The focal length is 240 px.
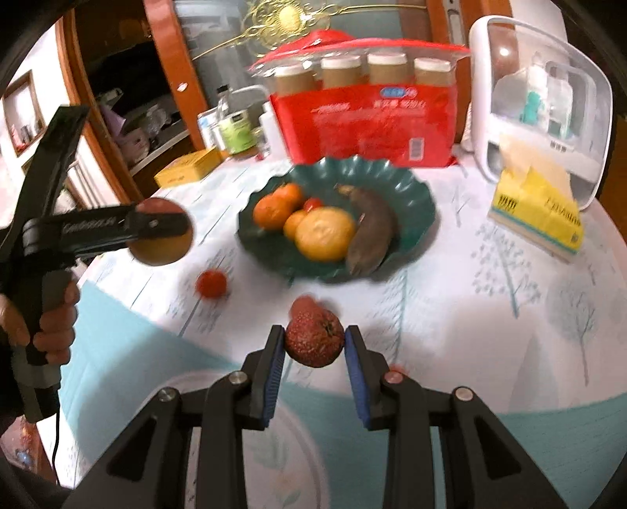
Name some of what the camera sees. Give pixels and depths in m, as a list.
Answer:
- small rough red fruit (314, 336): 0.109 m
- apple (163, 242): 0.167 m
- loose tomato (211, 283): 0.231 m
- white patterned plate (298, 450): 0.136 m

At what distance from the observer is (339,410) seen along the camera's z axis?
152 millimetres

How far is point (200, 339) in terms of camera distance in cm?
21.5

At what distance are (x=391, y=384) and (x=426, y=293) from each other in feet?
0.497

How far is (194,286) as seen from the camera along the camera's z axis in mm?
267

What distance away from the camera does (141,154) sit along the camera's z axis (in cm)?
105.5

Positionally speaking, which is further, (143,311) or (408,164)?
(408,164)

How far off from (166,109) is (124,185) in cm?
98.5

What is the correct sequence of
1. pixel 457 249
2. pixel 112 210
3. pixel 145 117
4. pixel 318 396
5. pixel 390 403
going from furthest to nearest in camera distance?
pixel 145 117, pixel 457 249, pixel 318 396, pixel 112 210, pixel 390 403

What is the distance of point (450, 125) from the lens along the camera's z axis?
0.276 meters

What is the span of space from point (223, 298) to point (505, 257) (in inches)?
12.45

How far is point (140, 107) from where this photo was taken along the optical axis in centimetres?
111.9

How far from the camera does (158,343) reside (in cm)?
21.8

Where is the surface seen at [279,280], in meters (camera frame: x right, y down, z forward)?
(-0.036, 0.012, 0.246)

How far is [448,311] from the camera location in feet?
0.602

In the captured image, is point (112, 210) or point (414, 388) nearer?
point (414, 388)

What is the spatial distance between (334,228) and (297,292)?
0.072m

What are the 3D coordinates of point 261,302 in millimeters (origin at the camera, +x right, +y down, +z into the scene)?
(-52, 33, 232)
